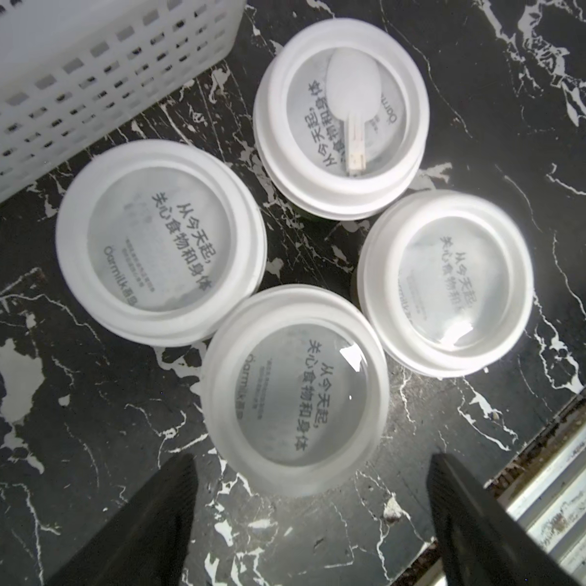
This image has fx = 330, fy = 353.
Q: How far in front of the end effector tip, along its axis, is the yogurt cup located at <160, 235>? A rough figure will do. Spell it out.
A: Five centimetres.
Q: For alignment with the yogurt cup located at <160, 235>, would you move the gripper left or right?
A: Left.
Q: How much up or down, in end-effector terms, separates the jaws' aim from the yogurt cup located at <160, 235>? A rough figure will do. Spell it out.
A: Five centimetres up.
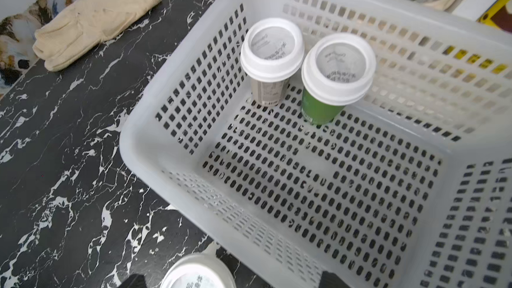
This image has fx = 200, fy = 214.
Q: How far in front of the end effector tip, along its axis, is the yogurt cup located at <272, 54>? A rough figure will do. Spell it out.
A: Nineteen centimetres.
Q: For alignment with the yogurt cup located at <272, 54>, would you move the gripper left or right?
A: Right.
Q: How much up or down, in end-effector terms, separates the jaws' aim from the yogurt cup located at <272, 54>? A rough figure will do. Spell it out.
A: Ten centimetres up.
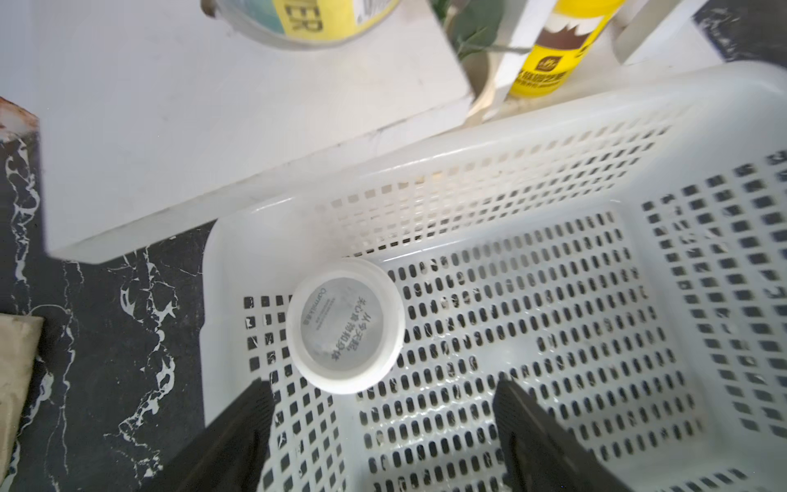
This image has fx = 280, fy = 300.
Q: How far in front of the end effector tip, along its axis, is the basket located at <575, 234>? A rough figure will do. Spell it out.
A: Fifteen centimetres.
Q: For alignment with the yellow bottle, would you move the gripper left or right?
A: Right.
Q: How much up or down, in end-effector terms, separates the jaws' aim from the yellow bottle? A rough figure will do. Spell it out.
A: Thirteen centimetres up.
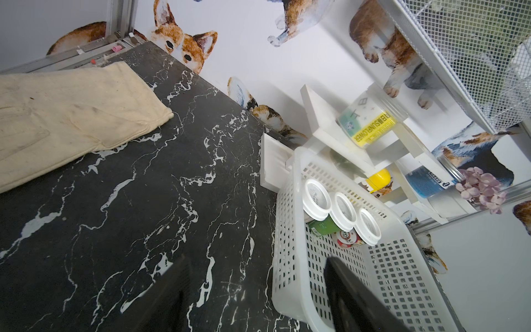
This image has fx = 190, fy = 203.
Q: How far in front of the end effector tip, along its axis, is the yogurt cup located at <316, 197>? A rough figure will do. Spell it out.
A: Twenty-one centimetres.
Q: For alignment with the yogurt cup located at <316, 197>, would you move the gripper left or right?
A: Right.
